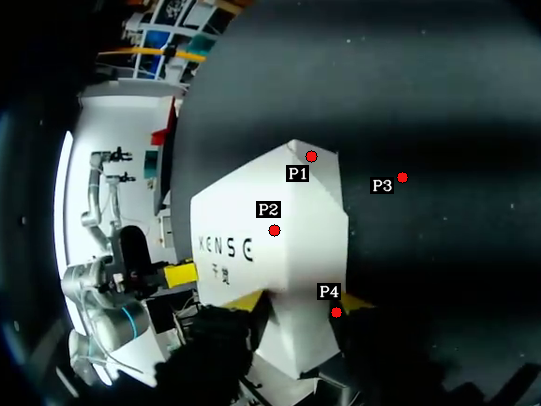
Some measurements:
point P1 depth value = 107 mm
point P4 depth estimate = 87 mm
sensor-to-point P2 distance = 104 mm
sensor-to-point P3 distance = 87 mm
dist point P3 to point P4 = 81 mm
